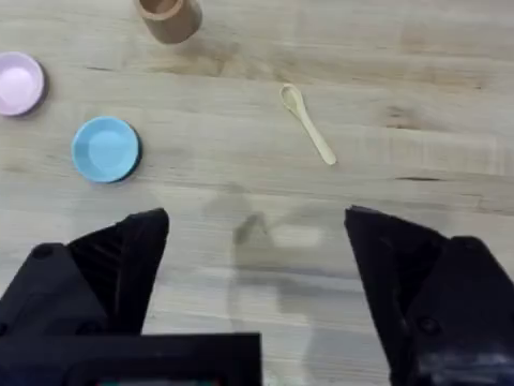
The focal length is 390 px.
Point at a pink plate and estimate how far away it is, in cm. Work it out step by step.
Pixel: (12, 78)
Endpoints: (12, 52), (12, 115)
Size in the image = 115 - 52 = 63 px
True size ~ 7.9 cm
Distance = focal length * true size / size in the image = 390 * 7.9 / 63 = 48.9 cm
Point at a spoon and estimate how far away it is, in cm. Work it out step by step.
Pixel: (293, 101)
Endpoints: (285, 85), (328, 164)
Size in the image = sqrt((328 - 285)**2 + (164 - 85)**2) = 90 px
True size ~ 10.8 cm
Distance = focal length * true size / size in the image = 390 * 10.8 / 90 = 46.8 cm
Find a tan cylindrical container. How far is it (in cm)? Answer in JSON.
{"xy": [171, 16], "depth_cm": 42.7}
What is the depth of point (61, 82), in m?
0.48
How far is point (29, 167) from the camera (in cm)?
47.3
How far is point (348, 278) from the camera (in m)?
0.45
